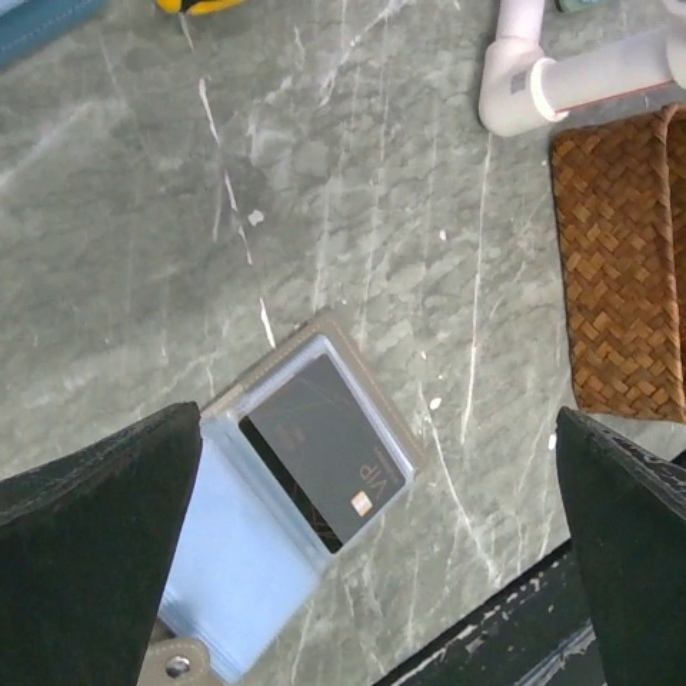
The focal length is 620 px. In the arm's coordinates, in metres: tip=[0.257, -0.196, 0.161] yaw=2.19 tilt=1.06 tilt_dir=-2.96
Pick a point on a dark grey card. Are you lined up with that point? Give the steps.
Dark grey card: at (307, 429)
Going straight down, the gripper lands at: (185, 390)
Error right in the picture ~ 0.053 m
Error up in the picture ~ -0.018 m
Picture right, in the arm's axes = (cos(yaw), sin(yaw)) = (cos(2.19), sin(2.19)) = (-0.580, 0.814)
Picture up, in the arm's axes = (-sin(yaw), cos(yaw)) = (-0.814, -0.580)
Move = error right * picture right + error up * picture up = 0.053 * (-0.580, 0.814) + (-0.018) * (-0.814, -0.580) = (-0.016, 0.054) m
Goal = tip + move = (0.257, -0.196) + (-0.016, 0.054) = (0.241, -0.142) m
Length of the move = sqrt((-0.016)**2 + 0.054**2) = 0.056 m
Lined up (within 0.02 m)? 0.056 >= 0.02, so no
